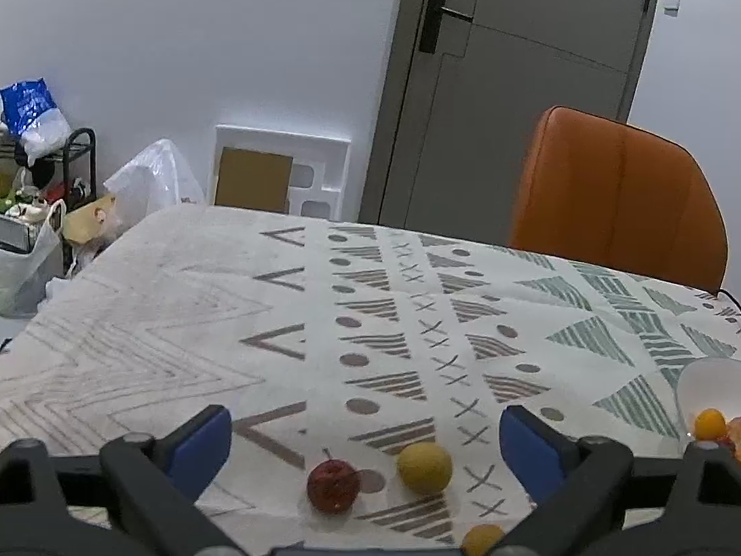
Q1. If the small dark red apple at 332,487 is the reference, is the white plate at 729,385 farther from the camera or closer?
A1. farther

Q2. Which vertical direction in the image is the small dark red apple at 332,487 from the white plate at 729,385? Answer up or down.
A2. down

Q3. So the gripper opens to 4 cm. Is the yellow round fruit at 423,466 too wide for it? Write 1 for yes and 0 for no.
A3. 0

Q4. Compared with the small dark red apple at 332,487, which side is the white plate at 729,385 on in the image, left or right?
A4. right

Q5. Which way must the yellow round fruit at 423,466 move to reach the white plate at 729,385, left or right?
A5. right

